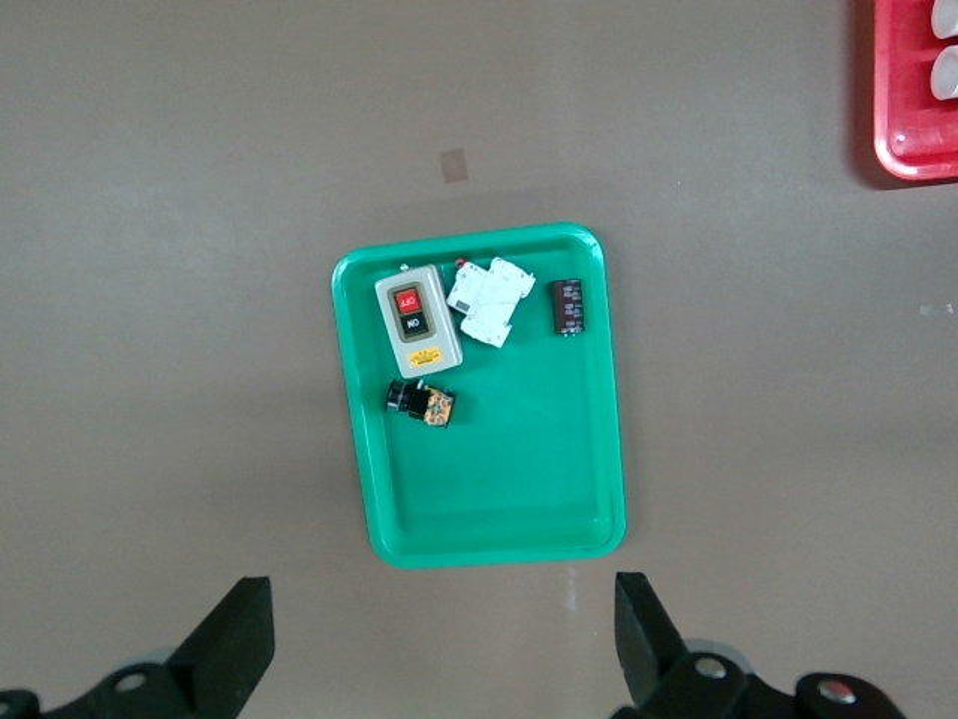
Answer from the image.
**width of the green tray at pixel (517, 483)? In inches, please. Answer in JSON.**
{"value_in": 10.3}

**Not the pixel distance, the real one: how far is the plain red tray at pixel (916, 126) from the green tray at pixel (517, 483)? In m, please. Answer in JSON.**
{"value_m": 0.496}

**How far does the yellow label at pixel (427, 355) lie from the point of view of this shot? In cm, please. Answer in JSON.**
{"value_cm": 54.6}

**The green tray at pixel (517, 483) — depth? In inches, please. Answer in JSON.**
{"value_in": 23.9}

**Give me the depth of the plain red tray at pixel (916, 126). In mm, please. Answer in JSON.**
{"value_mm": 514}

